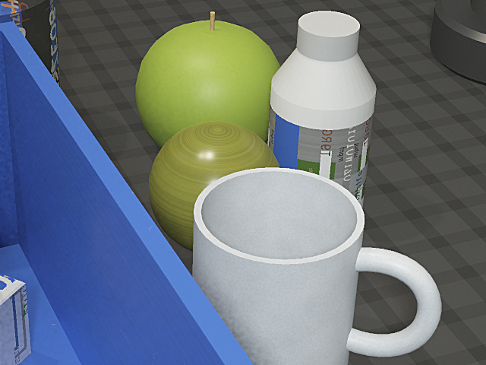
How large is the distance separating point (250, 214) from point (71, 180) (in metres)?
0.096

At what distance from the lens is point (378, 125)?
2.291 feet

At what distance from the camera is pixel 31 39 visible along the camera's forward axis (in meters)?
0.599

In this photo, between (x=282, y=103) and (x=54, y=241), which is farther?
(x=282, y=103)

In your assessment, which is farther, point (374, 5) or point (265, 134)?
point (374, 5)

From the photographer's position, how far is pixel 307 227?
51.7cm

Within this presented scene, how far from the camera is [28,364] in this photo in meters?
0.503

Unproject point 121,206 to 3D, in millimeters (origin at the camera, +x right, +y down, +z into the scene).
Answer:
(-42, 8, 400)

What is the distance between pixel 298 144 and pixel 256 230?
66mm

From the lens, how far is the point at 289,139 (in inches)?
22.49

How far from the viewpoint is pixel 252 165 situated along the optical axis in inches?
21.48

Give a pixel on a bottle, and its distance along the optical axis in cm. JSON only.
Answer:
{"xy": [324, 103], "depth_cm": 55.6}

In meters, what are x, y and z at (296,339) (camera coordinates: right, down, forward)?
(0.022, 0.064, 0.470)

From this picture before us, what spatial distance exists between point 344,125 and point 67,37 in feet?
0.942

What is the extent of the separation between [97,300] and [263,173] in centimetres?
9.7

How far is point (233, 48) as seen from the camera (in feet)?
2.010

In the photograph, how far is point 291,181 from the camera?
50.7 cm

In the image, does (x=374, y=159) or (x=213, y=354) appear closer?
(x=213, y=354)
